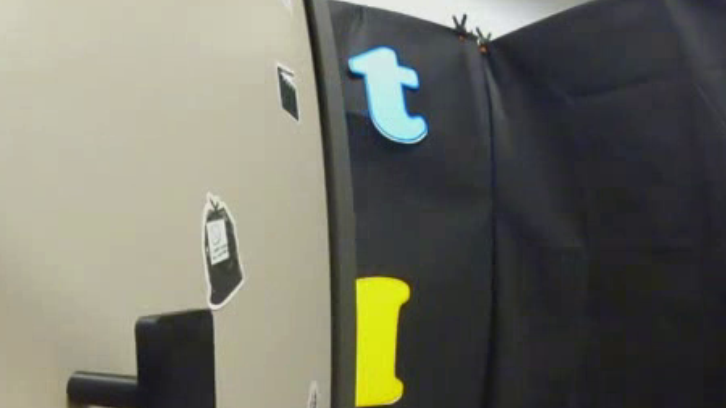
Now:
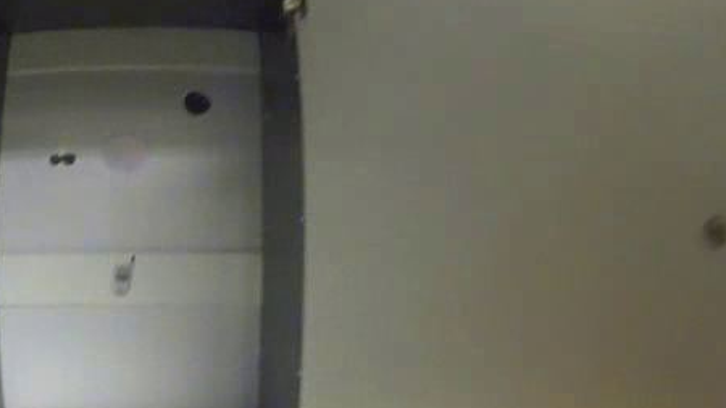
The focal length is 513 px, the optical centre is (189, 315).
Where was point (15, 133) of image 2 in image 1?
hidden
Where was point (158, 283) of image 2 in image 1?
hidden
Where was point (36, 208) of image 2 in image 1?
hidden
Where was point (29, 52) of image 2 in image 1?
hidden
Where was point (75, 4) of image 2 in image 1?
hidden
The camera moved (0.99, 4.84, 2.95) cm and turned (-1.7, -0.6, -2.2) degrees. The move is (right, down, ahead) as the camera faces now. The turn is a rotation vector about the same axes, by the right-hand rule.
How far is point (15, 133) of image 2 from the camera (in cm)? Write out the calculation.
In image 1: hidden, so can't triangulate
Estimated depth ≈ 62.4 cm
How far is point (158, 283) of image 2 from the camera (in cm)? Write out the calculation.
In image 1: hidden, so can't triangulate
Estimated depth ≈ 66.1 cm
